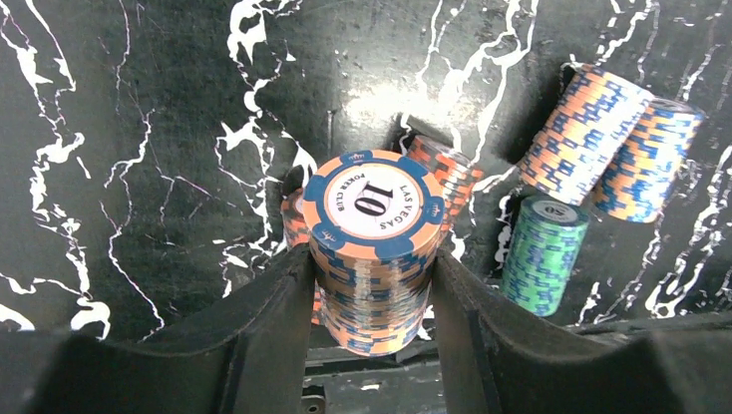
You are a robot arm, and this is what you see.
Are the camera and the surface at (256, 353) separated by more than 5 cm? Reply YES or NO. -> YES
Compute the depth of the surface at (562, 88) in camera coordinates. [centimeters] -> 24.0 cm
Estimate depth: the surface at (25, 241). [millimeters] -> 221 mm
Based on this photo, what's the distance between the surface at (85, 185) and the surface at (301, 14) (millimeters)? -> 134 mm
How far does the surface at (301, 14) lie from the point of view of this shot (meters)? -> 0.195 m
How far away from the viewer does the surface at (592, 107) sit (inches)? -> 8.4 in
